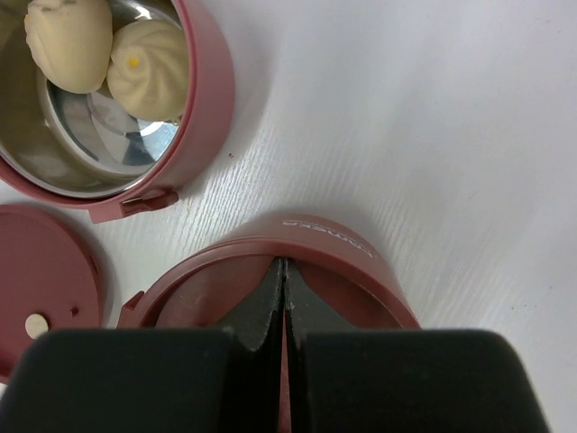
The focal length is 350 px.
depth from camera for the loose red lid near (41, 289) That's 27 cm.
What distance is point (418, 187) from the camera at? 23 cm from the camera.
Is the separation between point (395, 130) and the camera under 10 cm? True or false? false
Taking depth into account, what's the distance between point (418, 187) and the loose red lid near (41, 289)? That's roughly 29 cm.
How far does the camera sit from point (288, 98)? Looks like 23 cm.
Can you estimate how far point (259, 165) is from point (284, 245)? About 11 cm apart.
Point (32, 131) farther than point (284, 245) by? Roughly 8 cm.
